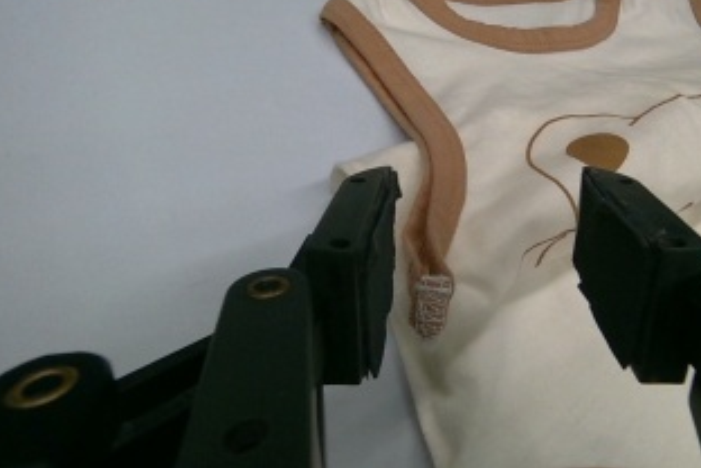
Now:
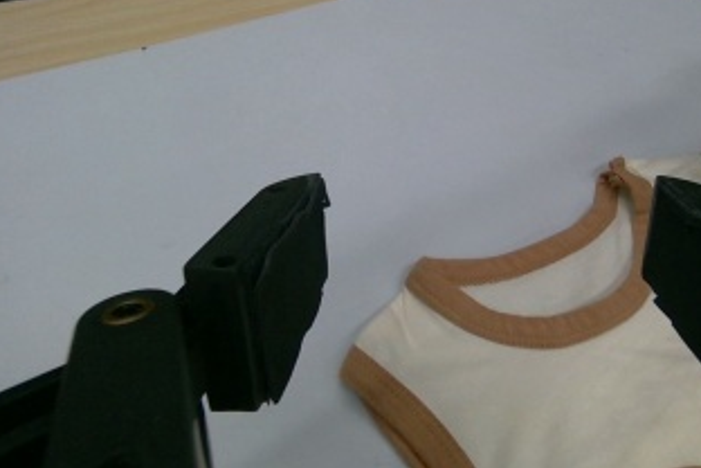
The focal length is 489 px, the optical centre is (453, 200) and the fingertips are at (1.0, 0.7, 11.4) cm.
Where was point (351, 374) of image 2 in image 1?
[330, 6]
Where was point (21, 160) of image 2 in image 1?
out of view
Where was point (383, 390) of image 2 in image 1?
[353, 21]
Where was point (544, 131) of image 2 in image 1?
out of view
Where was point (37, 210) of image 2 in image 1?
out of view
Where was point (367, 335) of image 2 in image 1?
out of view
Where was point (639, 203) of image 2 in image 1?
out of view
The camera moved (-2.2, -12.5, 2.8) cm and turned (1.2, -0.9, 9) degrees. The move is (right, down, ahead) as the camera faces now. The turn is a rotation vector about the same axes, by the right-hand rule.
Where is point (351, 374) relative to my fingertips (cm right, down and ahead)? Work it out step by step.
In image 1: (330, 6)
Lens distortion: small
Corrected for the turn = (330, 6) rotated by (-1.2, 0.9, -9) degrees = (311, 39)
Parallax in y = 39 - 374 = -335 px
Pixels from centre = 39 - 200 = -161 px
Depth = (focal length × move down - pixels from centre × move ahead) / parallax = (489 × (-12.5) - (-161) × 2.8) / (-335) = (-6112.5 - (-450.8)) / (-335) = -5661.7 / (-335) = 16.9 cm
Right of the camera = (x - centre x) × depth / focal length = (351 - 453) × 16.9 / 489 = -3.5 cm
Down from the camera = (y - centre y) × depth / focal length = (374 - 200) × 16.9 / 489 = 6.0 cm
Offset = (right, down, depth) - fingertips = (-3.5, 6.0, 16.9) - (1.0, 0.7, 11.4) = (-4.5, 5.3, 5.5) cm
Would the fingertips close on that exact spot? no
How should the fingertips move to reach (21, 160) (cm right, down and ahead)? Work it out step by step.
In image 1: out of view, so can't triangulate
Depth by eye ≈ 20.4 cm
Right of the camera ≈ -18.2 cm
Down from the camera ≈ -1.7 cm
Offset = (right, down, depth) - fingertips = (-18.2, -1.7, 20.4) - (1.0, 0.7, 11.4) = (-19.2, -2.4, 9.0) cm
Would the fingertips close on that exact spot? no
